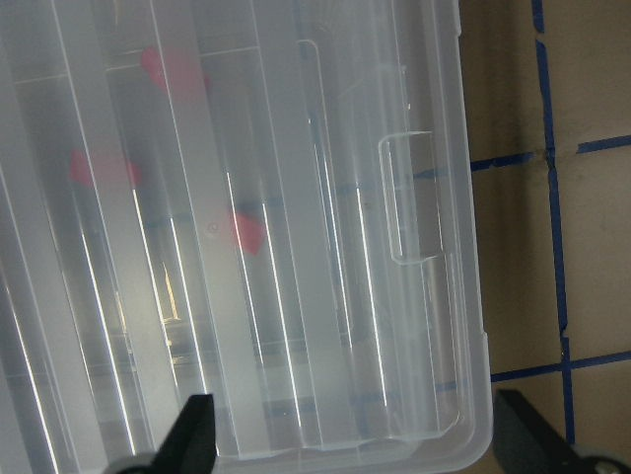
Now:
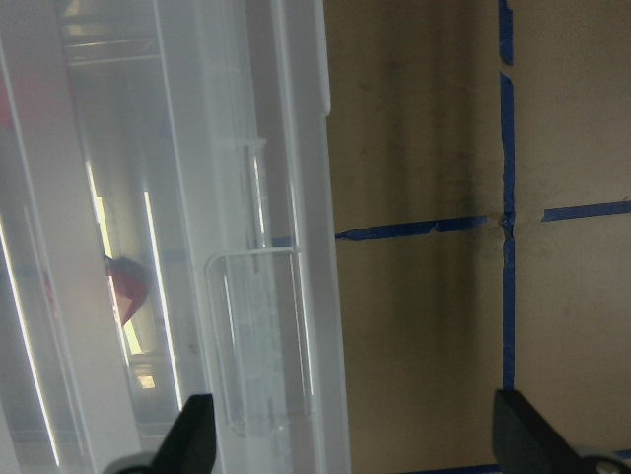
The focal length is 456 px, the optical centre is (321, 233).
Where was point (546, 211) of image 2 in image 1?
[579, 145]
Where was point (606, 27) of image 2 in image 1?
out of view
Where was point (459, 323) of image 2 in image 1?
[517, 241]
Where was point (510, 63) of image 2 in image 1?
[542, 31]
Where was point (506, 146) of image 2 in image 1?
[544, 95]
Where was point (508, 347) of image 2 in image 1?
[558, 259]
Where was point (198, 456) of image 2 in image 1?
on the gripper
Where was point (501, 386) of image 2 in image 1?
[555, 293]
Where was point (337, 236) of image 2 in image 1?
[416, 176]
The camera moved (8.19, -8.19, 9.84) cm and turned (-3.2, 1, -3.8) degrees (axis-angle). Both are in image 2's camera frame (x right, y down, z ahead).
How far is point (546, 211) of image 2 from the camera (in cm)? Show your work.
In image 1: (579, 145)
Lens distortion: small
Without the rotation = (579, 145) rotated by (3.2, -1, 3.8) degrees = (578, 136)
Shift in y = 136 - 211 = -75 px
Pixels from centre = 136 - 233 = -97 px
Depth = (focal length × move down - pixels from centre × move ahead) / shift = (456 × (-8.19) - (-97) × 9.84) / (-75) = (-3734.64 - (-954.48)) / (-75) = -2780.16 / (-75) = 37.1 cm
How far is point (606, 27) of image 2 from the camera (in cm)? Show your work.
In image 1: out of view, so can't triangulate
Estimated depth ≈ 33.9 cm
